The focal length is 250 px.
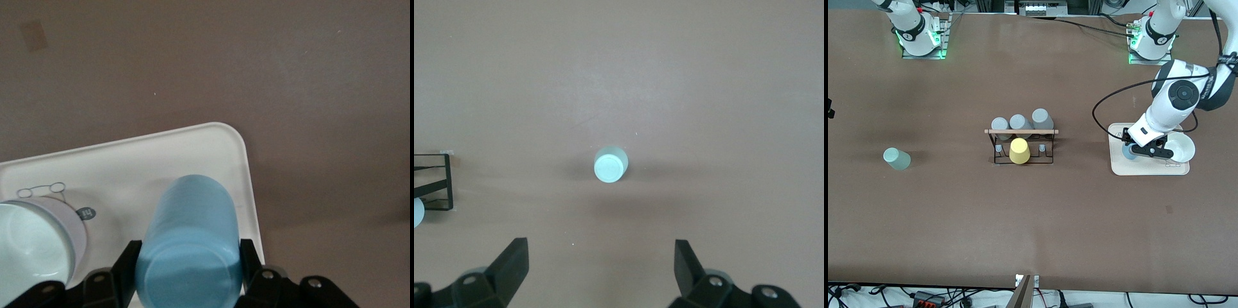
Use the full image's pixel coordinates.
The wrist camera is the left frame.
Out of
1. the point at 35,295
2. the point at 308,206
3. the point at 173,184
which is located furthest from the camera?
the point at 308,206

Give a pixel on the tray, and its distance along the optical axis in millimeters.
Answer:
(128, 166), 284 millimeters

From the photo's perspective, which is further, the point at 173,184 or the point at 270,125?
the point at 270,125

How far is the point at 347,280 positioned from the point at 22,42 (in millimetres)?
467

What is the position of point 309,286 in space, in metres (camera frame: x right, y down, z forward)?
(0.042, 0.054, 0.102)

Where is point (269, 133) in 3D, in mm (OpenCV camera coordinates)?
(70, -26, 279)

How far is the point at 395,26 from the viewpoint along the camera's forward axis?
10.31 inches

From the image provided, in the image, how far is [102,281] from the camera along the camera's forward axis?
0.110 m

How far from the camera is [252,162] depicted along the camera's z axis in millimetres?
284

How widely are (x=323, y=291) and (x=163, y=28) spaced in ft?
0.883

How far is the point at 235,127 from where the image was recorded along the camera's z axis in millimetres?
279

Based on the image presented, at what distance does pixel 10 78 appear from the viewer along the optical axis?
0.898 feet

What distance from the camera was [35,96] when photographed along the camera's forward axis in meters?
0.276

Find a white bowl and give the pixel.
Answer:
[32, 243]

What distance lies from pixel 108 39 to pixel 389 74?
0.308 metres

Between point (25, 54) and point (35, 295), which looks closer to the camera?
point (35, 295)

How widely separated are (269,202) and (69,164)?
236 mm

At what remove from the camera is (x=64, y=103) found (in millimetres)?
277

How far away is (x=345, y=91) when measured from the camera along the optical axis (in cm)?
27.2

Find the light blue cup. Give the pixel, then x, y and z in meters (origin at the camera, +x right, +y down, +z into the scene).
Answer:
(192,249), at (-0.007, 0.045, 0.120)
